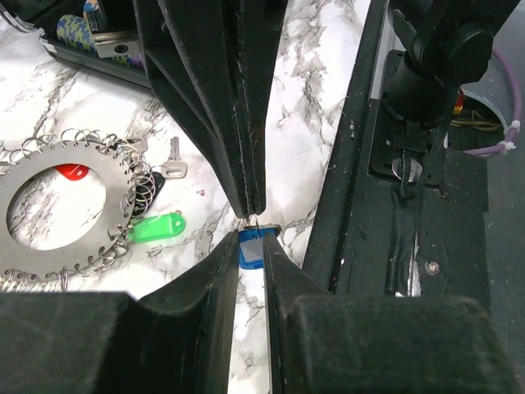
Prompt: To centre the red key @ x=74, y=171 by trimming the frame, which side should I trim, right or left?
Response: right

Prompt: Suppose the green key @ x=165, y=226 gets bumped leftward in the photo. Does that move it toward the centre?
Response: no

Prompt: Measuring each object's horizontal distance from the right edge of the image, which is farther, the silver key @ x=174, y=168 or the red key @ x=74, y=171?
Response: the red key

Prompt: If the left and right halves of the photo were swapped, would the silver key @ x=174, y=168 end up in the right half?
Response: yes

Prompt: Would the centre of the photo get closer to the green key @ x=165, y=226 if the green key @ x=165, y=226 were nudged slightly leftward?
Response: no

